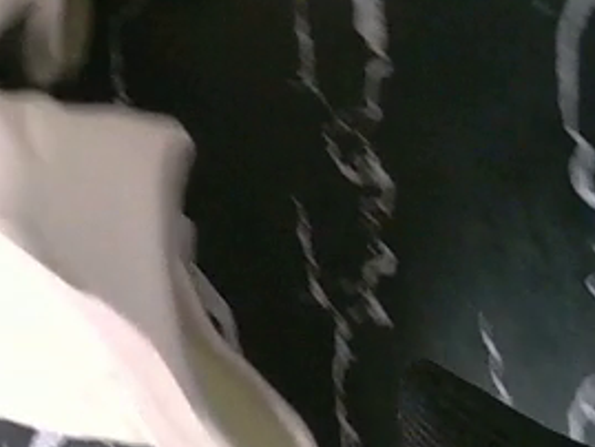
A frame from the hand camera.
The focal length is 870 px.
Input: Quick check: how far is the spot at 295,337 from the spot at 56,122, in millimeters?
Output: Approximately 100 millimetres.
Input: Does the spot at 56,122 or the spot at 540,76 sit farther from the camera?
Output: The farther one is the spot at 540,76.
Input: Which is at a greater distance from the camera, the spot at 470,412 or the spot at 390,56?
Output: The spot at 390,56 is more distant.
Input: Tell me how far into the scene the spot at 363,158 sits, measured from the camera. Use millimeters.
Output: I'd estimate 193 millimetres.
